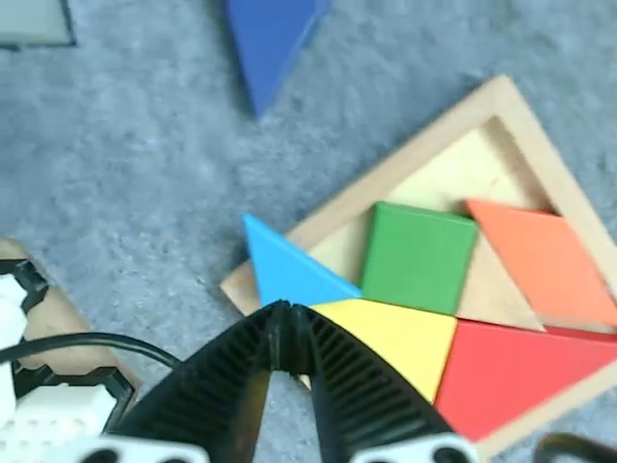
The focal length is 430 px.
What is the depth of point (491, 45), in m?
0.142
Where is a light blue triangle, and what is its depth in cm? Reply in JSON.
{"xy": [287, 275], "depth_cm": 14.8}
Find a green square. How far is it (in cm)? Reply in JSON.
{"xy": [418, 253], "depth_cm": 14.9}
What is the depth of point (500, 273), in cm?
15.1
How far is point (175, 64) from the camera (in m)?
0.145
